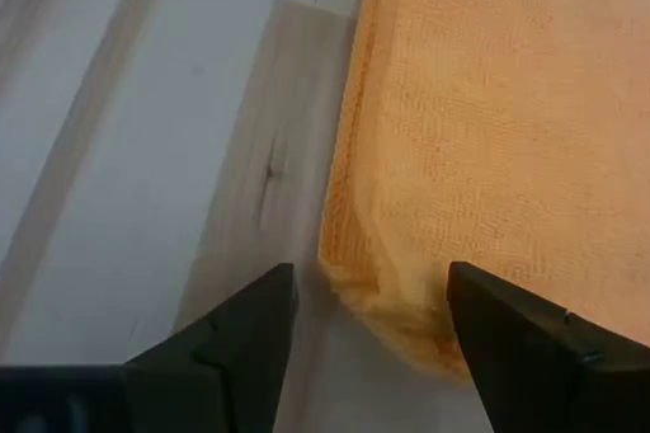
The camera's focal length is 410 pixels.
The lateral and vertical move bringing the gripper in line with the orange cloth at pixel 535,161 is 5.3 cm right and 2.4 cm up.
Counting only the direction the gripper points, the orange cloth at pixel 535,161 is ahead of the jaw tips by 2.9 cm.
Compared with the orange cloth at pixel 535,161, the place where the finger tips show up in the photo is lower.
